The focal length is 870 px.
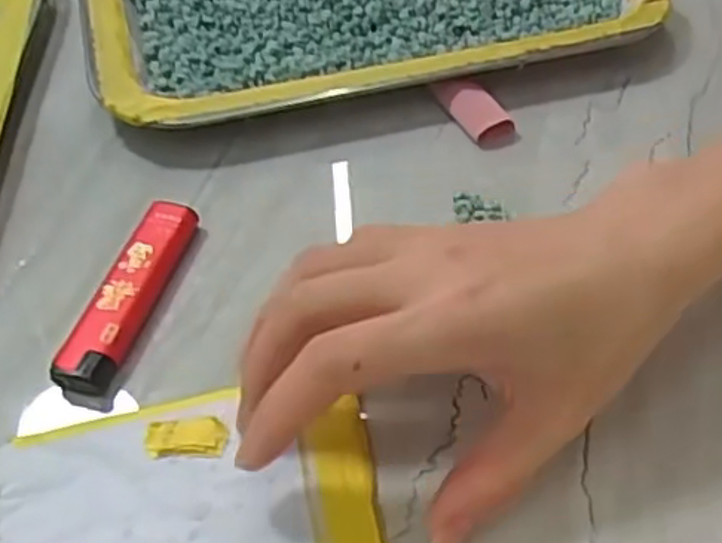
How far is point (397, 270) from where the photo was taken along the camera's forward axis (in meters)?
0.26

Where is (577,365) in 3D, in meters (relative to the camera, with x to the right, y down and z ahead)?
(0.063, 0.027, 0.247)

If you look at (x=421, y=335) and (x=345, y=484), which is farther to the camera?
(x=345, y=484)

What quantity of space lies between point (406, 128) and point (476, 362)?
6.35 inches

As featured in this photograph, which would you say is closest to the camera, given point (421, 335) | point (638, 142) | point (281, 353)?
point (421, 335)

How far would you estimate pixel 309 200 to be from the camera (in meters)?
0.35

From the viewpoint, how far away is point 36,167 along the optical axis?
1.215 ft

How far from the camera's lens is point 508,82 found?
37.7 centimetres

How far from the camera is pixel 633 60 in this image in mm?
396

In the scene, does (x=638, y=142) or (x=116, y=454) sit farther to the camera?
(x=638, y=142)

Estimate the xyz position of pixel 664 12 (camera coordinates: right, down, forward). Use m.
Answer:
(0.143, -0.122, 0.393)

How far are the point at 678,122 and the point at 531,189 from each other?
0.273 feet

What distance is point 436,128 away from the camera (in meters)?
0.37

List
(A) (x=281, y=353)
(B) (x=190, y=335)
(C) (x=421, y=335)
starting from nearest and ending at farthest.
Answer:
(C) (x=421, y=335), (A) (x=281, y=353), (B) (x=190, y=335)

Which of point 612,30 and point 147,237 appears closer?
point 147,237

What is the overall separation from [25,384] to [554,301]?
178 mm

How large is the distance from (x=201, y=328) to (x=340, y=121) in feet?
0.36

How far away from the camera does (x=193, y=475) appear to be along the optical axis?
277mm

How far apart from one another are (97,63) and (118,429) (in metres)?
0.17

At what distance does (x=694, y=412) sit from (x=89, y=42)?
0.954 feet

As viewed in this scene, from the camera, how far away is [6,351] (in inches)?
12.38

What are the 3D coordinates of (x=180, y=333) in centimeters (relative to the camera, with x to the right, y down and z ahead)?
(-6.2, 2.1, 31.3)

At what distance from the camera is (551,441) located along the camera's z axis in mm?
249
